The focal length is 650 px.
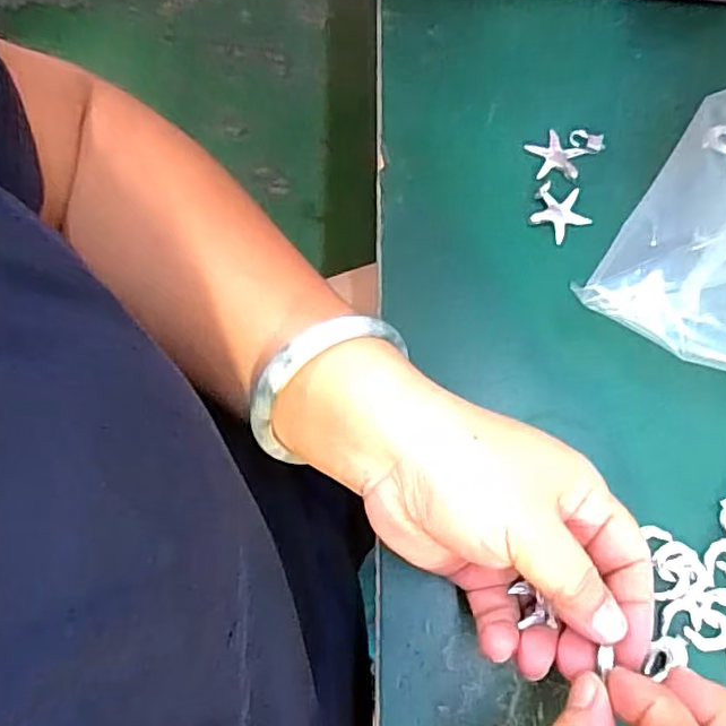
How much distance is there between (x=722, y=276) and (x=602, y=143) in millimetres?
92

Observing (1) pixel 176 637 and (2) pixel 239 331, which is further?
(2) pixel 239 331

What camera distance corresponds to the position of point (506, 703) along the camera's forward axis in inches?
10.00

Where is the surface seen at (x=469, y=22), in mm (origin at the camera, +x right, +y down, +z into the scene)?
(60, -179, 359)

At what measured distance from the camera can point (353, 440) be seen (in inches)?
9.22

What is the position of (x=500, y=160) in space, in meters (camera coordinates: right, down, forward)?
(0.071, -0.100, 0.331)

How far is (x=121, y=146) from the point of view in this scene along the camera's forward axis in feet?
0.917

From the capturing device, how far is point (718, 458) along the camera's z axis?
0.277 meters

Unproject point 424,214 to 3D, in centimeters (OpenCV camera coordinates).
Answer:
(3.3, -7.1, 32.7)

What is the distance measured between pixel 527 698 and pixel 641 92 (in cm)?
30.4

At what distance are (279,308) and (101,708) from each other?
0.481ft

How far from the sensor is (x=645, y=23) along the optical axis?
35.8 cm

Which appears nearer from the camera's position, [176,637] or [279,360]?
[176,637]

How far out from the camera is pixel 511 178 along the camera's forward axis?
1.075 feet

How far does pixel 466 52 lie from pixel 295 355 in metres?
0.213

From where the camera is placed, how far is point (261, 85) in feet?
4.099

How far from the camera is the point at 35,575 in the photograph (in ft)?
0.495

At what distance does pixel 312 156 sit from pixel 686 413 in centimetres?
101.9

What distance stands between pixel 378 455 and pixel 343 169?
1.026 meters

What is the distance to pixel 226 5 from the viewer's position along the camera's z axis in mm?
1286

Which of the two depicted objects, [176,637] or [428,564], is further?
[428,564]
